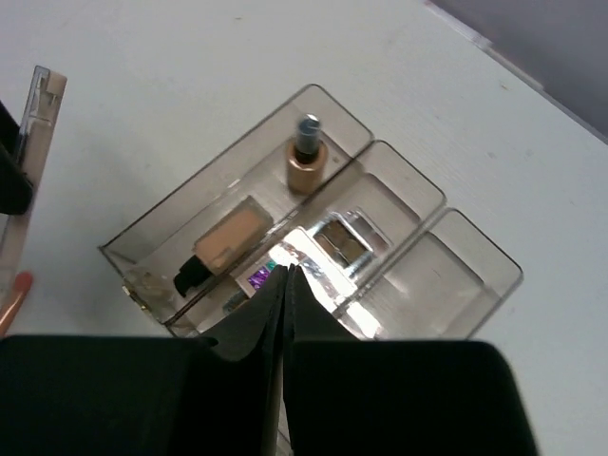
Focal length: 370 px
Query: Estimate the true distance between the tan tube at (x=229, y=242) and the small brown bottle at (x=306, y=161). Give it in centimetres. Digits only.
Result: 9.3
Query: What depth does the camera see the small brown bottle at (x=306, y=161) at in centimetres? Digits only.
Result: 30.8
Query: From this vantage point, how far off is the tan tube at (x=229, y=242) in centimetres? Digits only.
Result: 31.4
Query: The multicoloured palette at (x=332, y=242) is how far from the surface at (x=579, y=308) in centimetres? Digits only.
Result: 23.5
